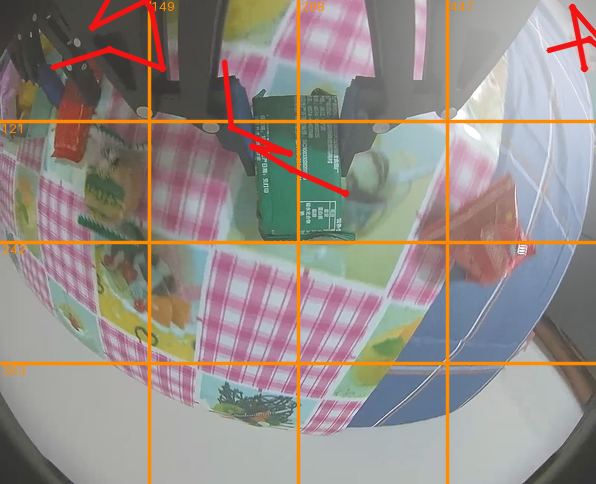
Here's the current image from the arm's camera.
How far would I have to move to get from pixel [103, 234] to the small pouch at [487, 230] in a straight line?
26.0 cm
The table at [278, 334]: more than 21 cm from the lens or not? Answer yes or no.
no
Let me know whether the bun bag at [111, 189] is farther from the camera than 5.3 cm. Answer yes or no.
yes
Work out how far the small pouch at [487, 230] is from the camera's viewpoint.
10.5 cm
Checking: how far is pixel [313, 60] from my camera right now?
10.7 cm
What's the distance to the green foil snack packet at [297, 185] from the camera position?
10.5 cm
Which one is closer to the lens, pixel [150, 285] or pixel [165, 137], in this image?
pixel [165, 137]
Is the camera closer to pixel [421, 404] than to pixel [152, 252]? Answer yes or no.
no
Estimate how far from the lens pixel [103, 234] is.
12.3 cm
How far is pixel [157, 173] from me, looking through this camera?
12.9 cm
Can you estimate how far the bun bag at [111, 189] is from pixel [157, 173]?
3.5 cm
